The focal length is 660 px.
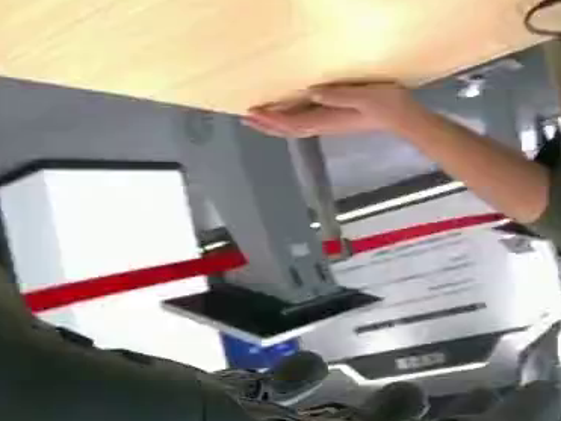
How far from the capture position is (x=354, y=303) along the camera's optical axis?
1651mm

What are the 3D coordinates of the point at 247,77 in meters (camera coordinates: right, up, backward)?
(-0.025, 0.116, -0.595)

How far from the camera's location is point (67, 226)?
372.9cm

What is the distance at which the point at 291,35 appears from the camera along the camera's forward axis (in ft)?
1.689

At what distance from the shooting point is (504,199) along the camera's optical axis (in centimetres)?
74.8

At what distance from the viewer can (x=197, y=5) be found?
0.427 m

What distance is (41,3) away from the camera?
0.388 meters

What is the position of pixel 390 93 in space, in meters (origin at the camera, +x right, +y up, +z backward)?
(0.117, 0.123, -0.681)

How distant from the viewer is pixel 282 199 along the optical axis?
1.612 metres

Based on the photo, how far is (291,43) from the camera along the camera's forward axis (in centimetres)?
53.0

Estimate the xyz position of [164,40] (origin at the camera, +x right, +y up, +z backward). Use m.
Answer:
(-0.075, 0.115, -0.472)

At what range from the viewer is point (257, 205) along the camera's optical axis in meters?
1.559
